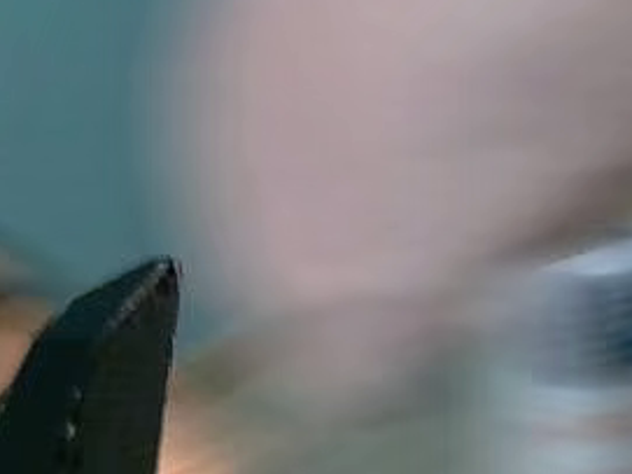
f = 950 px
Input: How far does the point at (446, 108) lie from the point of view of this shot (cm)? Leave out the unit.
Output: 20.1
Input: Where along the depth axis is the point at (31, 414), counting from the camera (cm)? Leave out the unit.
Output: 8.0
Input: From this vantage point, how far off is the point at (535, 173) (cm)? Leave out the unit.
Output: 20.4
Input: Can you tell how far the point at (416, 183) is from the camera (cm)? Leave out the unit.
Output: 20.9
Input: What distance separates the point at (551, 138) from the camera (cm)? Leave out the unit.
Output: 20.0
Input: Tell me the distance from the viewpoint to the point at (497, 15). Measure in cm. Leave out the unit.
Output: 19.2
Input: What's the z-distance of the point at (616, 57) from the camera (cm)? Leave out the unit.
Output: 19.1
